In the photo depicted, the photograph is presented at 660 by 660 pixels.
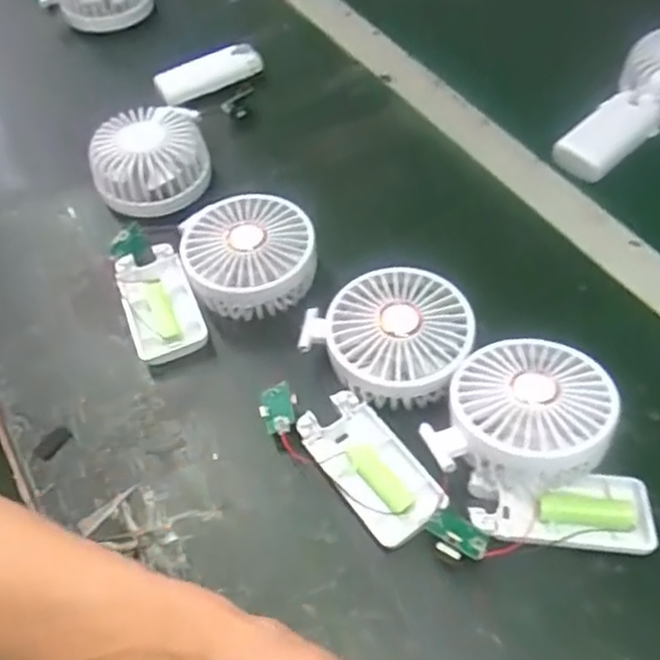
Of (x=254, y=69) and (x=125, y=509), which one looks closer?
(x=125, y=509)

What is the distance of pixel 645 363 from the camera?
43.1 centimetres

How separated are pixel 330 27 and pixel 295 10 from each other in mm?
45

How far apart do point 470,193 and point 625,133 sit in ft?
0.47

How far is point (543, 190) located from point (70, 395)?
0.38m

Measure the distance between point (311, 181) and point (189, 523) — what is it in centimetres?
30.5

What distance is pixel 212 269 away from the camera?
45.5cm

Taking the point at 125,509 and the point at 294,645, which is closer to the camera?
the point at 294,645

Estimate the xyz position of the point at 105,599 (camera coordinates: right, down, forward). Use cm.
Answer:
(-9.8, 11.7, 29.9)

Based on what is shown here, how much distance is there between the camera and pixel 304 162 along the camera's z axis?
0.57 m

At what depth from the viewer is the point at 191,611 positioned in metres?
0.29

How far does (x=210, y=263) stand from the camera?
0.45m

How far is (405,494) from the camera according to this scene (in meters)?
0.38

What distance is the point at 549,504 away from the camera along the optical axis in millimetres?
366

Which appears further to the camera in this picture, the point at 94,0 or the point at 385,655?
the point at 94,0

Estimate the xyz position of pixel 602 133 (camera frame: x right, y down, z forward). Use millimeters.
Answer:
(224, -162, 567)

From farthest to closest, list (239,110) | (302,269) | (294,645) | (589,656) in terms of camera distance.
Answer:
(239,110) → (302,269) → (589,656) → (294,645)

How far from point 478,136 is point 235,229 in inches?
9.21

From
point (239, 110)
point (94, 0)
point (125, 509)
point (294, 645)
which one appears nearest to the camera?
point (294, 645)

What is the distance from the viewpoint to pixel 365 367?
404 mm

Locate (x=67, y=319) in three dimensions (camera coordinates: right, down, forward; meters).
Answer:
(-0.184, -0.007, 0.491)

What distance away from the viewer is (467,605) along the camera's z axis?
1.138 feet

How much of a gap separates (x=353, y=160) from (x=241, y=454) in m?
0.28
